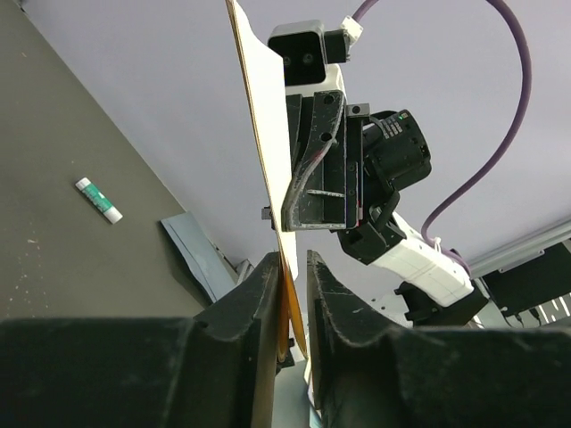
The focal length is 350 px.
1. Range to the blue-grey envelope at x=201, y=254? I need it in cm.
Approximately 73.3 centimetres.
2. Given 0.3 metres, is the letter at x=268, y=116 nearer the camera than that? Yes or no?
Yes.
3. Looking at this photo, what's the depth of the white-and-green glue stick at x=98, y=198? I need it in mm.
Approximately 543 millimetres.
